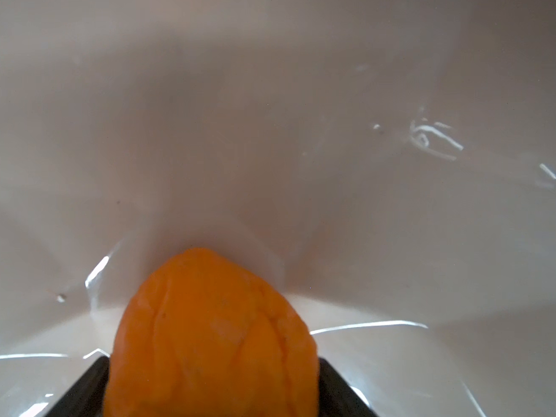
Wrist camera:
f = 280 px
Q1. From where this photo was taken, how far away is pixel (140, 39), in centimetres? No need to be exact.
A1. 5 centimetres

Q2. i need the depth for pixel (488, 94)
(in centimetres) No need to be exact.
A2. 7 centimetres

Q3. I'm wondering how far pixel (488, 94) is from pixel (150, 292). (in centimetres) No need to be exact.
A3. 9 centimetres

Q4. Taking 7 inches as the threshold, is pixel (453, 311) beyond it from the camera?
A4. nope

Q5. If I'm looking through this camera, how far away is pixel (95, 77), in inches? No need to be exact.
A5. 2 inches

